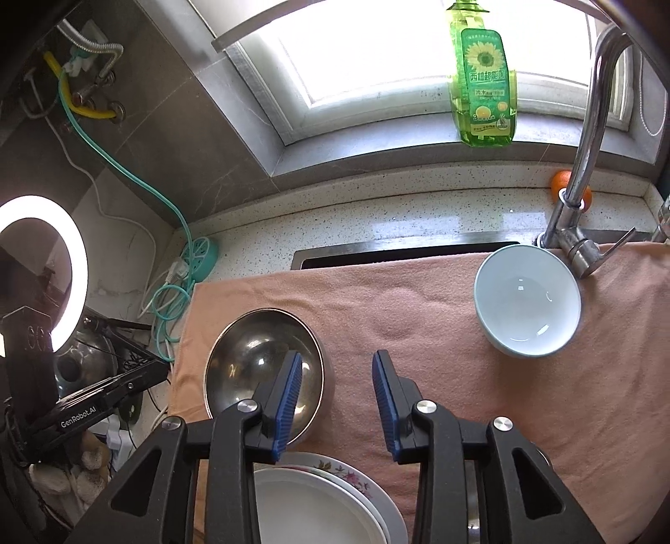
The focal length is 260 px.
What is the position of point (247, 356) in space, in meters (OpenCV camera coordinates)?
(-0.097, 0.071, 0.265)

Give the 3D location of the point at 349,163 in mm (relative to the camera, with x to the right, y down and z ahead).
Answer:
(21, -206, 383)

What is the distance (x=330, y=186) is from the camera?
41.6 centimetres

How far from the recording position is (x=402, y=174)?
369mm

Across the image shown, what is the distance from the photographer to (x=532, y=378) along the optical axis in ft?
0.630

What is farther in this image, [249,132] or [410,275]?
[249,132]

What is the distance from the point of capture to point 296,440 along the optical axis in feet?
0.617

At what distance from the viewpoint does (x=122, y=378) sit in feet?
0.479

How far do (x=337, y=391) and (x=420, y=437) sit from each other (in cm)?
20.6

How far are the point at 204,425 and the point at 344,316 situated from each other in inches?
9.42

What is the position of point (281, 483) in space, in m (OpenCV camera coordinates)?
(-0.054, 0.189, 0.198)

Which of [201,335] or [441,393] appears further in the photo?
[201,335]

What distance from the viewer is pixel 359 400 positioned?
251mm

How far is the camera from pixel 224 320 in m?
0.375

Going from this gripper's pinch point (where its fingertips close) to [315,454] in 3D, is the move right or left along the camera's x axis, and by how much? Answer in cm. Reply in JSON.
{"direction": "left", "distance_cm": 2.1}

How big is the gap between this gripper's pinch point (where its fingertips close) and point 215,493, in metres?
0.093

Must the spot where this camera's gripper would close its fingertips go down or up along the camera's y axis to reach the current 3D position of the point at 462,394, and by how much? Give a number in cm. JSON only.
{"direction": "down", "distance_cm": 6.3}

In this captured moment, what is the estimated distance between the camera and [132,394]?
0.487 ft

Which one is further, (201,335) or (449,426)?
(201,335)

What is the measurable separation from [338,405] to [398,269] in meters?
0.171

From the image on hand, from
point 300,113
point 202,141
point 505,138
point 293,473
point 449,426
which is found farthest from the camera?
point 300,113

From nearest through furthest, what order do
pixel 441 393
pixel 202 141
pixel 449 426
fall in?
pixel 449 426 → pixel 441 393 → pixel 202 141

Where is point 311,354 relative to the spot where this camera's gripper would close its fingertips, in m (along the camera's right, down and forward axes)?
(-0.024, 0.022, 0.108)

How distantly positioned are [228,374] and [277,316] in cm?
8.9

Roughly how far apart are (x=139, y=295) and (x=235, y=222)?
301mm

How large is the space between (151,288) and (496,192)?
0.730 m

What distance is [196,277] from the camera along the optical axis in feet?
1.606
